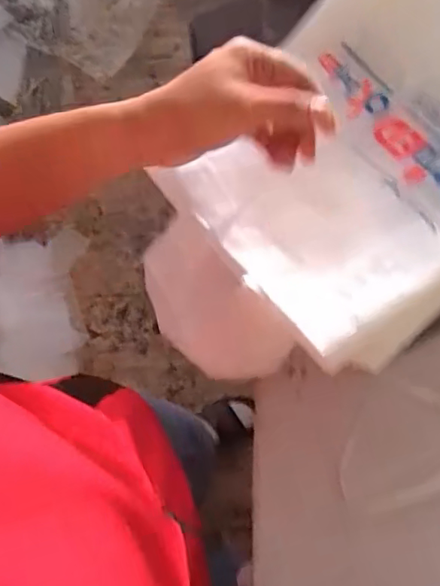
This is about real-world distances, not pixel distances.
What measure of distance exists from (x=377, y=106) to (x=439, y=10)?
109 mm

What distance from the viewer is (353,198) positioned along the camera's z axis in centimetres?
51.6

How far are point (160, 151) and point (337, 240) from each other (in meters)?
0.18

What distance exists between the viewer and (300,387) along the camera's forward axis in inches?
24.34

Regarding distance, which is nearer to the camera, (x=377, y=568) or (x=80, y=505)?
(x=80, y=505)

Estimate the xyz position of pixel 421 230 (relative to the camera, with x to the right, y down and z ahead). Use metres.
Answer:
(0.181, -0.054, 0.486)

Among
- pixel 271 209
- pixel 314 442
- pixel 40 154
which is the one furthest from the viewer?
pixel 314 442

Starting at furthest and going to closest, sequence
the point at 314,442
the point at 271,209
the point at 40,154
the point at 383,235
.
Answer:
the point at 314,442
the point at 271,209
the point at 383,235
the point at 40,154

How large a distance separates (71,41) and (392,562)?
166.1 centimetres

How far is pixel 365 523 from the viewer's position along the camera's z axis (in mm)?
579

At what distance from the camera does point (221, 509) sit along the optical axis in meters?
1.25

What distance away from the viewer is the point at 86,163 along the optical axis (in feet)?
1.29

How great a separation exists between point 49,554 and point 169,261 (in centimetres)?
36.6

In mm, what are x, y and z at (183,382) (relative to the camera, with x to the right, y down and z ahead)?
(-90, 238, 1415)

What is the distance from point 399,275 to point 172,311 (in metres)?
0.25

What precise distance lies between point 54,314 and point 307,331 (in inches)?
46.36

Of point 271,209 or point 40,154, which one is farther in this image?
point 271,209

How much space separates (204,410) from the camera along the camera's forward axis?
1.36 meters

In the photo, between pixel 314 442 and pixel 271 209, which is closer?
pixel 271 209

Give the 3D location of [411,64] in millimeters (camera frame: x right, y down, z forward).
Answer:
(200, -233, 576)

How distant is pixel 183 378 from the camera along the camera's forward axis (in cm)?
141.9

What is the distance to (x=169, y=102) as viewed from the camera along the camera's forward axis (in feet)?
1.23

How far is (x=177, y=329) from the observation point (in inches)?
23.83
